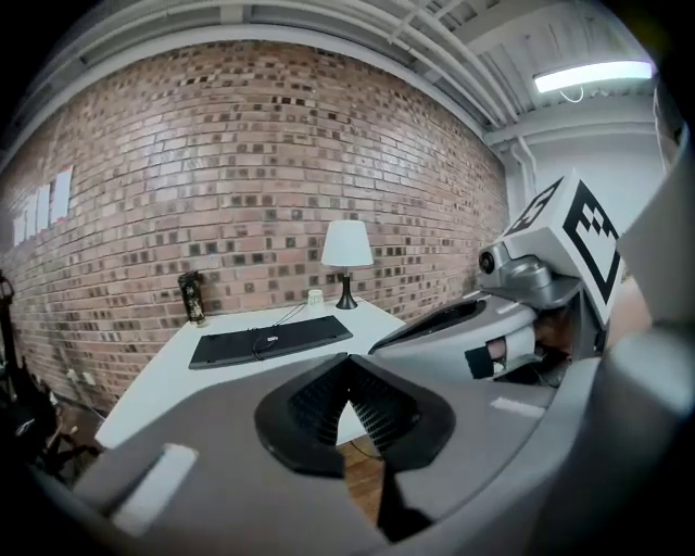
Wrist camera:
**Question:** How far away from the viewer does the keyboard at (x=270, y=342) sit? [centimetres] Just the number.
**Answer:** 40.5

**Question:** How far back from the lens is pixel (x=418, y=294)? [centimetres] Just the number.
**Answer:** 107.7

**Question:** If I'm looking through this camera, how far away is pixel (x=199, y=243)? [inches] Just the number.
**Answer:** 21.1

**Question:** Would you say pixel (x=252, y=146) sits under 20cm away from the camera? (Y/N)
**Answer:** N

